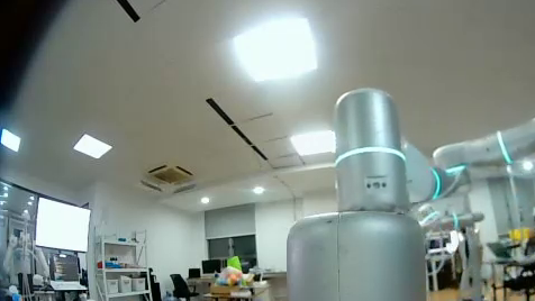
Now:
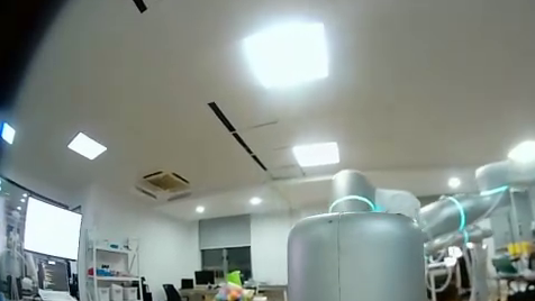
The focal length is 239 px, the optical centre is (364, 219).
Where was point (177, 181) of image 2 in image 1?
[181, 174]
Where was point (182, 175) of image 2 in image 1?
[186, 168]
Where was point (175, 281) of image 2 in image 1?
[183, 271]
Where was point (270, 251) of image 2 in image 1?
[274, 238]
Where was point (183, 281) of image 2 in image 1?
[190, 270]
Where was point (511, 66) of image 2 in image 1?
[502, 51]
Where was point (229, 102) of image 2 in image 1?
[225, 97]
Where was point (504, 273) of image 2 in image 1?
[498, 258]
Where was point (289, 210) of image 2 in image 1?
[292, 198]
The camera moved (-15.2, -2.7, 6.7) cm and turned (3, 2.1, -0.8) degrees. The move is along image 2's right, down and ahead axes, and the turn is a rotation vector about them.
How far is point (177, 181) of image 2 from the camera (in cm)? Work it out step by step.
In image 1: (181, 174)
Lens distortion: too large to triangulate
Depth: about 299.3 cm
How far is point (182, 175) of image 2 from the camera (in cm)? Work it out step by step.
In image 1: (186, 168)
Lens distortion: too large to triangulate
Depth: about 289.5 cm
